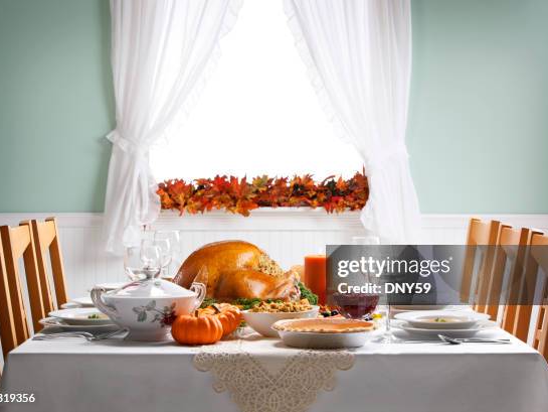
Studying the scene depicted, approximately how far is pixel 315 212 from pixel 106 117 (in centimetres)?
114

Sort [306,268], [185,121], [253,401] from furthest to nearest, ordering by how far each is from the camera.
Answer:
[185,121], [306,268], [253,401]

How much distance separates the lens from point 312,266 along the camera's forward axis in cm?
224

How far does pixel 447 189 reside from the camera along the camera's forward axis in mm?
3963

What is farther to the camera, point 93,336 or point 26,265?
point 26,265

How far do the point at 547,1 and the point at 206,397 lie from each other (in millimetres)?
3223

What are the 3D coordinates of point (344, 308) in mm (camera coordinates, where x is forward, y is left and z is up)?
(1815, -165, -240)

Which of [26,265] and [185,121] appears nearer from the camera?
[26,265]

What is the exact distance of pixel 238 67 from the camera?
4.01 m

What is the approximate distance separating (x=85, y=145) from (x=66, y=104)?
0.74 feet

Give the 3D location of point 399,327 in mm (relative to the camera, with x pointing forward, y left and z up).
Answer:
(1824, -295, -286)

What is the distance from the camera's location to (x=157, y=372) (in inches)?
59.9

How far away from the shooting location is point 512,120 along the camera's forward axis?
13.0 feet

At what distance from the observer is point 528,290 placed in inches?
89.3

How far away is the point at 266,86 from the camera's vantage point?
4027mm

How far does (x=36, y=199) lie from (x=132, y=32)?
0.95m

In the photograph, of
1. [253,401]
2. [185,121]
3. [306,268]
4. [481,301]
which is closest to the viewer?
[253,401]

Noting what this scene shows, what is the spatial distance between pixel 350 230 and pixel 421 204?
394 millimetres

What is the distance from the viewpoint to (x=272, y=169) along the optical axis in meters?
4.01

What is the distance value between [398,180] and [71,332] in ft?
7.60

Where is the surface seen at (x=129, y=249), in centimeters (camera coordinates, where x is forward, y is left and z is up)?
(183, 34, -10)

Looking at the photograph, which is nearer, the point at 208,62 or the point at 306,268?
the point at 306,268

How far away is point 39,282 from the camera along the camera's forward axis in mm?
2707
